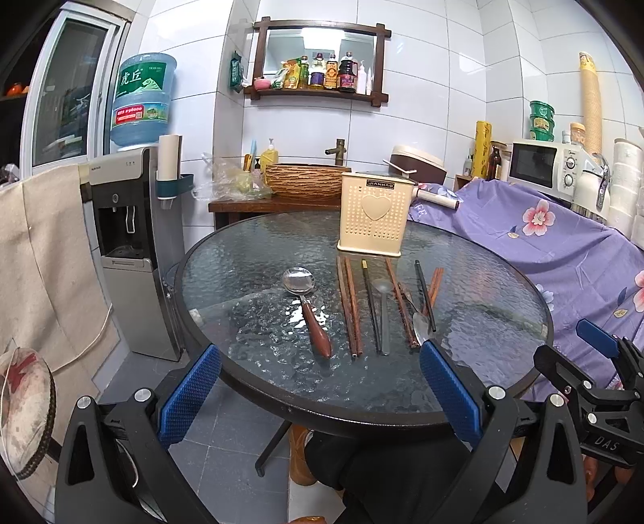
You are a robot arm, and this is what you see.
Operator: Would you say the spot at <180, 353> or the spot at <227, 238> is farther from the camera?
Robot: spot at <180, 353>
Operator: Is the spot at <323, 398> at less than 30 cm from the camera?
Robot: yes
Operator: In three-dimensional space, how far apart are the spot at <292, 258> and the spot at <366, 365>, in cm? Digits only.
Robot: 27.3
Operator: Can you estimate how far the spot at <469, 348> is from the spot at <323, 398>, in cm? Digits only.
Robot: 18.7
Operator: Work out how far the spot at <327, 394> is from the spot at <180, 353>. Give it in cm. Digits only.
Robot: 109.2
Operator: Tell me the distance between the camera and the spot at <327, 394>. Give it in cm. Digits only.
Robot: 19.6
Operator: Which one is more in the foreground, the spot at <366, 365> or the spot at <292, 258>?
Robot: spot at <366, 365>
